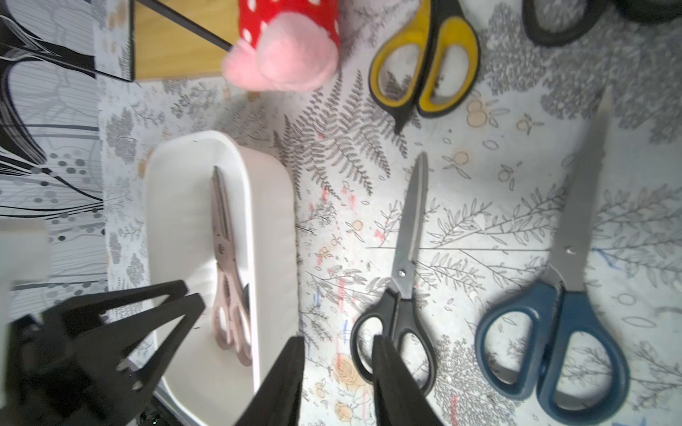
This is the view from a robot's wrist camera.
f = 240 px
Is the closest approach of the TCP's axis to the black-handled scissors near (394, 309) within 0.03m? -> nope
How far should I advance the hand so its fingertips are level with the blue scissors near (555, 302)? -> approximately 0.037m
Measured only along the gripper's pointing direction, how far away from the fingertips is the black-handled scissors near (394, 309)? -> approximately 0.069m
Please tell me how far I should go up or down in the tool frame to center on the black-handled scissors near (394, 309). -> down 0.054m
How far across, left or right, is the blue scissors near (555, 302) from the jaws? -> right 0.121m
